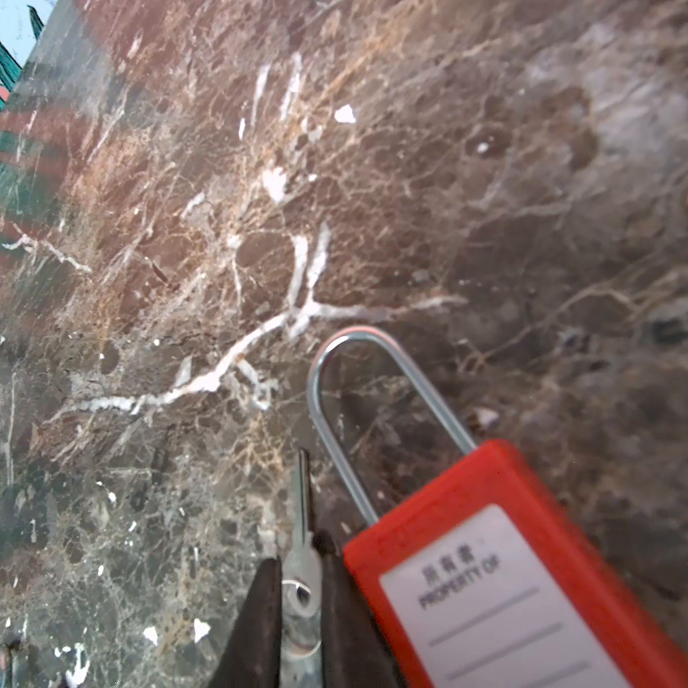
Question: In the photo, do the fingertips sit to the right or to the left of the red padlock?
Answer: left

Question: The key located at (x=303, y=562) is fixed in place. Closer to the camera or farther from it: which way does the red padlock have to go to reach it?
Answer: farther

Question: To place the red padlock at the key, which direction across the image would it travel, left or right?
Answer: left

